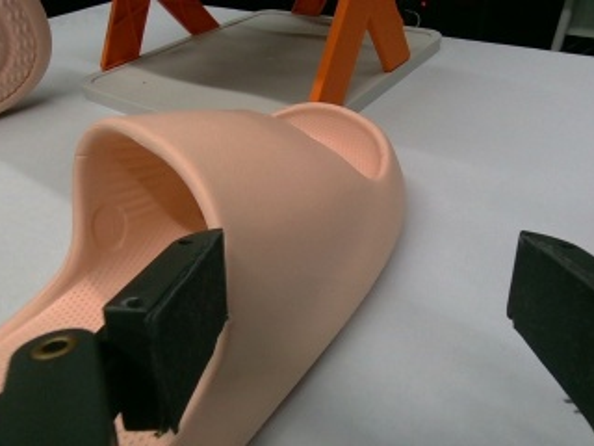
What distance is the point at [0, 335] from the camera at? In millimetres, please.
141 millimetres.
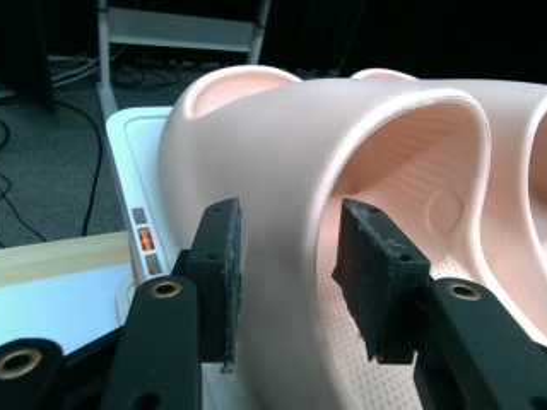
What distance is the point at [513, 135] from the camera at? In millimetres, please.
140 millimetres.
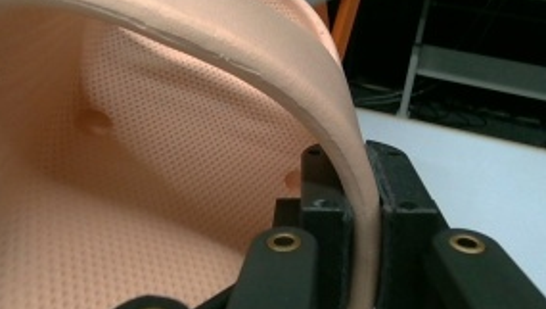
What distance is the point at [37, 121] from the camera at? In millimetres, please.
120 millimetres.
